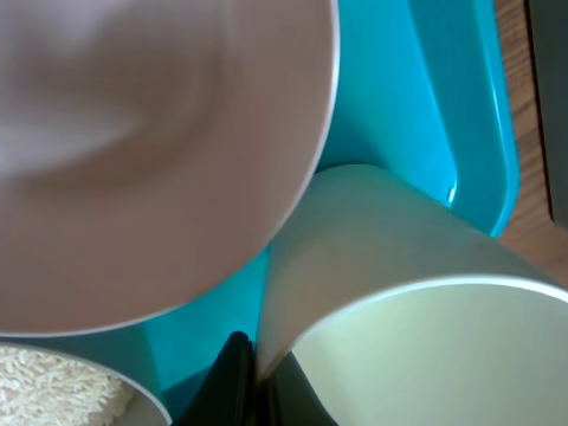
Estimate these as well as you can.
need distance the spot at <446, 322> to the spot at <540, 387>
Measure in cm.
3.0

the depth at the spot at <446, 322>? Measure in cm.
12.2

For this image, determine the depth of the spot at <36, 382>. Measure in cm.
14.5

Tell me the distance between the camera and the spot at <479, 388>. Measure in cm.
10.9

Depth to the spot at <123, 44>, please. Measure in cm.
9.9

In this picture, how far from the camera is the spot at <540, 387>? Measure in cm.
9.5

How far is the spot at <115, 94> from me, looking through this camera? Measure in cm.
10.6

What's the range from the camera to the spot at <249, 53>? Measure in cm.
9.5

